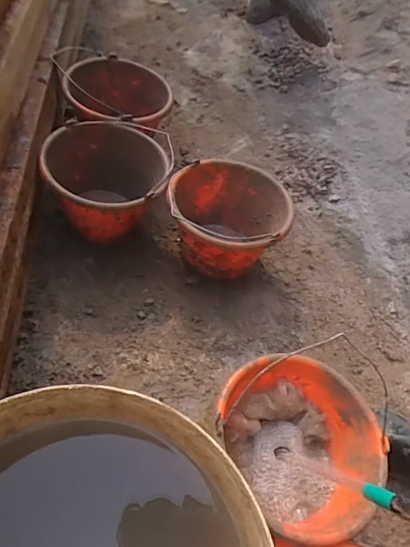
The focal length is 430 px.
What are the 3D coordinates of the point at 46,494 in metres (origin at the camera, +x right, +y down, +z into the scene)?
(-0.278, 0.388, 0.762)

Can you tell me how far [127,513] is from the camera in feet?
2.537

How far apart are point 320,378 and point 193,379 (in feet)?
0.735

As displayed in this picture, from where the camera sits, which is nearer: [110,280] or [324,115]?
[110,280]

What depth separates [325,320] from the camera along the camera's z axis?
35.46 inches

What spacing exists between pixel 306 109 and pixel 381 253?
602 mm

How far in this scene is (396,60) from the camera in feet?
4.993

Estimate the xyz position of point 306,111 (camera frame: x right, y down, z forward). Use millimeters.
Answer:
(322, -512, 1370)

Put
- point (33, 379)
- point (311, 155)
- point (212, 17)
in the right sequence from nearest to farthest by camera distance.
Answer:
point (33, 379) → point (311, 155) → point (212, 17)

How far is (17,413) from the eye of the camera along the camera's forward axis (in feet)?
1.254

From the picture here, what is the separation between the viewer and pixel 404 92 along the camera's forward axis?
134.2 cm

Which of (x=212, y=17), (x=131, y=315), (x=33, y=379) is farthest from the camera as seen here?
(x=212, y=17)

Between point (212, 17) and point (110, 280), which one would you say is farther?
point (212, 17)

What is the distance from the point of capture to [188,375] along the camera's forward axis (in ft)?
2.524

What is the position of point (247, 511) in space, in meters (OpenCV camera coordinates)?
(0.035, 0.198, 0.360)

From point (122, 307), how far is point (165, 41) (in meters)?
1.119

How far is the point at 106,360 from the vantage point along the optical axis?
0.765 m

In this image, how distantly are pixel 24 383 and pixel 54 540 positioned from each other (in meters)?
0.270

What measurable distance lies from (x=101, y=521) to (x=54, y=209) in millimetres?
613

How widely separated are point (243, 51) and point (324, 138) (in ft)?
1.779

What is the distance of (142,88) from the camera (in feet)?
3.734

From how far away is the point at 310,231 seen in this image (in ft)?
3.438

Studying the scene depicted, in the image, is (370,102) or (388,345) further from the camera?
(370,102)
